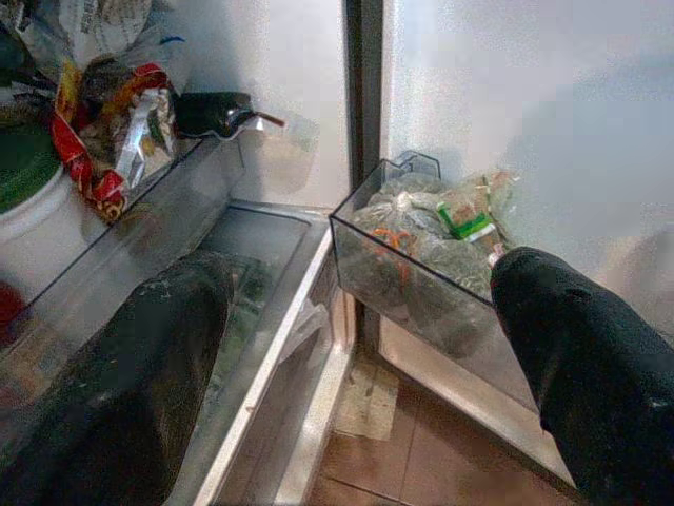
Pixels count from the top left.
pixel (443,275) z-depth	12.7 in
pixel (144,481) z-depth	2.5 in
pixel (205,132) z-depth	15.8 in
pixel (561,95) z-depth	12.6 in
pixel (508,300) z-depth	3.8 in
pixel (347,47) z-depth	14.7 in
